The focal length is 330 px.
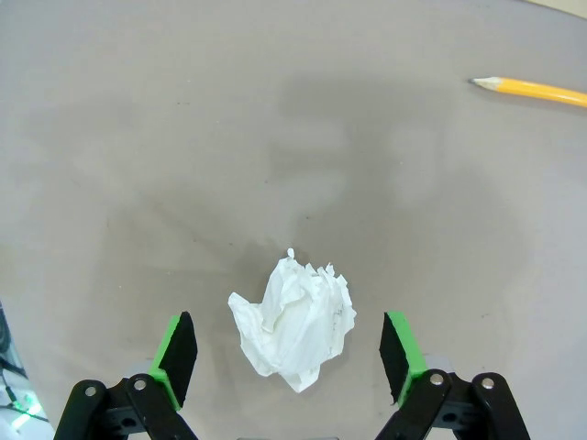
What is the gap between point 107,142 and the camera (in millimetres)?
163

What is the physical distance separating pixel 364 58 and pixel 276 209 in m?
0.083

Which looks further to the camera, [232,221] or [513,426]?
[232,221]

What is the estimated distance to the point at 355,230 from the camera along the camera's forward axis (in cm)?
15.6

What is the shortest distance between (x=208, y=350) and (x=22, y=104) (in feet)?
0.695

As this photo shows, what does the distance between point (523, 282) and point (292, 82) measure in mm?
159

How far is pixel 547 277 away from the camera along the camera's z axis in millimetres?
148

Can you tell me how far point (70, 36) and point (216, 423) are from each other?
27.3 cm

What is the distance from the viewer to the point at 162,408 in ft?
0.258

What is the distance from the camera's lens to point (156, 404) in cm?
7.9

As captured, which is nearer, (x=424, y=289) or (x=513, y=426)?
(x=513, y=426)

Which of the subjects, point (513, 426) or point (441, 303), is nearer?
point (513, 426)

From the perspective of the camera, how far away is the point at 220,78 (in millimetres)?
148

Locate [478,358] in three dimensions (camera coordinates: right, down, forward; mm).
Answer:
(106, 75, 163)

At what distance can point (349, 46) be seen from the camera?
0.138m

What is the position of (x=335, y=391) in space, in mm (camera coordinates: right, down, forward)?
(24, 95, 178)

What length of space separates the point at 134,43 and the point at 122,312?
0.159m

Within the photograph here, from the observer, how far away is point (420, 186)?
0.485ft

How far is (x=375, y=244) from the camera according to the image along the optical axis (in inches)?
6.16

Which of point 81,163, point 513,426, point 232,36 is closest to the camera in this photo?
point 513,426

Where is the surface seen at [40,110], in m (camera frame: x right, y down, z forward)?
(-0.167, -0.078, 0.164)

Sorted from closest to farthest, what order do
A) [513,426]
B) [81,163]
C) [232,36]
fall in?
[513,426]
[232,36]
[81,163]

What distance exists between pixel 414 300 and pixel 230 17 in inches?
6.68
